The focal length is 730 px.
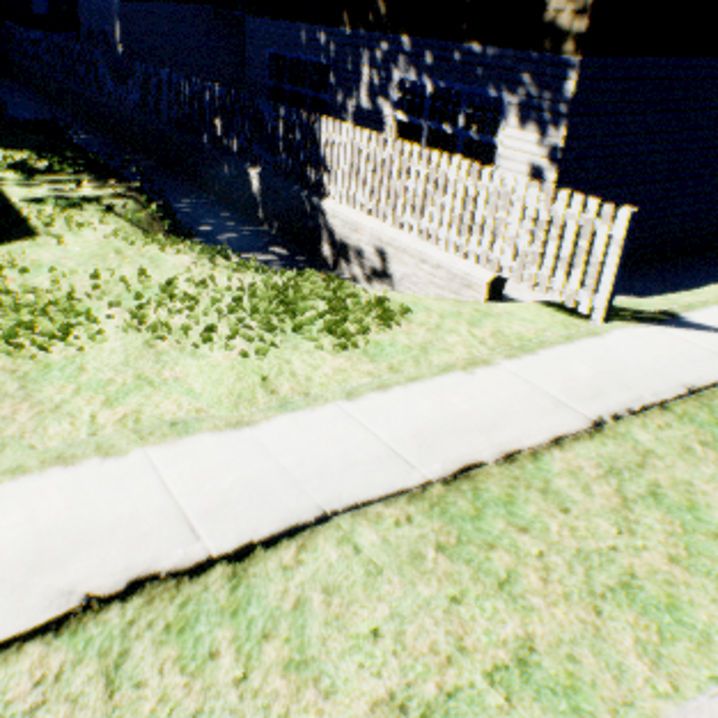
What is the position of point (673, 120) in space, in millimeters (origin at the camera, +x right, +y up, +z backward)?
(5033, 3930, -12502)

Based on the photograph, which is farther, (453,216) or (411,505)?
(453,216)

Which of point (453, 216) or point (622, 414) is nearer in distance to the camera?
point (622, 414)

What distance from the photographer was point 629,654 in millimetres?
4122

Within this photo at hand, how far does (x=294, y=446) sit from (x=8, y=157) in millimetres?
10433

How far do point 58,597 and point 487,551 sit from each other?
8.27 feet

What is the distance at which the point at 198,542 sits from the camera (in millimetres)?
4405

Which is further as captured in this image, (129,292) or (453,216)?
(453,216)

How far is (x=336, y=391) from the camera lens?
20.4 ft

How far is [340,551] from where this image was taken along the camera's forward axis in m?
4.51

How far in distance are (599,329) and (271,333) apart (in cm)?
343

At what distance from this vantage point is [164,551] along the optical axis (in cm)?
430

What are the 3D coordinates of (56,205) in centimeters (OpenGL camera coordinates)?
(-459, 232, -1045)

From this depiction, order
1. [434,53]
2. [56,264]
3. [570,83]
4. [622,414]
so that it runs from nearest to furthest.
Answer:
1. [622,414]
2. [56,264]
3. [570,83]
4. [434,53]

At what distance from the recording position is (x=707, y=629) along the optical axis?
4364 millimetres

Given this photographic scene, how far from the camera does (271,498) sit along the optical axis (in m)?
4.86

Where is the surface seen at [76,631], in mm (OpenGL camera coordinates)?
(-1463, -1396, -3705)

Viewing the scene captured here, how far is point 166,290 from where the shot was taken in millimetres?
8002

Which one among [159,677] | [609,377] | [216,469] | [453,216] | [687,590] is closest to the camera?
[159,677]

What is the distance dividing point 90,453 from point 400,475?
219cm

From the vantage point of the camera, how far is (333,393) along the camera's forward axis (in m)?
6.19

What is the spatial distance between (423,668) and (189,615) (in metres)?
1.23

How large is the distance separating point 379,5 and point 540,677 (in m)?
12.9
